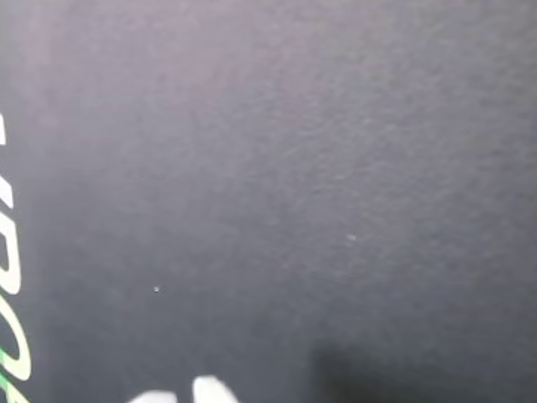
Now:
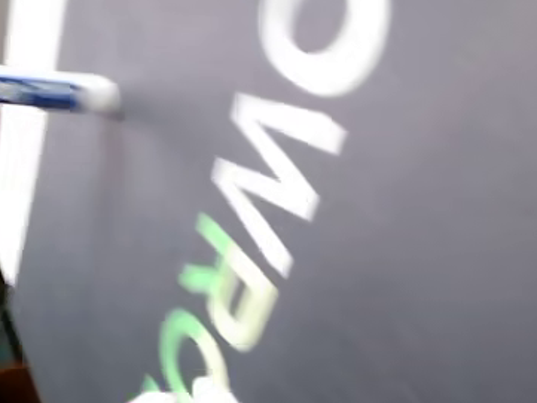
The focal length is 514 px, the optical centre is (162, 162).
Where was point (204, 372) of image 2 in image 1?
[9, 330]
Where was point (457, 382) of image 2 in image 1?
[157, 246]
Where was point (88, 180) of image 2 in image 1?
out of view
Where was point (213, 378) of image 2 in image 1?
[14, 331]
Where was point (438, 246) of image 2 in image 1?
[99, 127]
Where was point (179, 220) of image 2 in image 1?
out of view
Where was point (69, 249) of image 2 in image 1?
out of view
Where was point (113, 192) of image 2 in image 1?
out of view
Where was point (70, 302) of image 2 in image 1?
out of view
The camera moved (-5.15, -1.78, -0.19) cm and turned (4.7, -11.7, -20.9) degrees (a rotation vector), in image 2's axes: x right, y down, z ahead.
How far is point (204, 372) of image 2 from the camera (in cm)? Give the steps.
Match in image 1: (9, 330)
Lens distortion: small
Without the rotation = (9, 330) rotated by (-4.7, 11.7, 20.9) degrees = (58, 321)
Shift in x = 58 - 204 = -146 px
Pixels from centre = 58 - 162 = -104 px
Depth = (focal length · move right - pixels from centre · move ahead) / shift = (514 · (-5.15) - (-104) · (-0.19)) / (-146) = (-2647.1 - 19.76) / (-146) = -2666.86 / (-146) = 18.3 cm
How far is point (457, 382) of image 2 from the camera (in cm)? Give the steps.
Match in image 1: (157, 246)
Lens distortion: small
Without the rotation = (157, 246) rotated by (-4.7, 11.7, 20.9) degrees = (223, 302)
Shift in x = 223 - 457 = -234 px
Pixels from centre = 223 - 162 = 61 px
Depth = (focal length · move right - pixels from centre · move ahead) / shift = (514 · (-5.15) - 61 · (-0.19)) / (-234) = (-2647.1 - (-11.59)) / (-234) = -2635.51 / (-234) = 11.3 cm
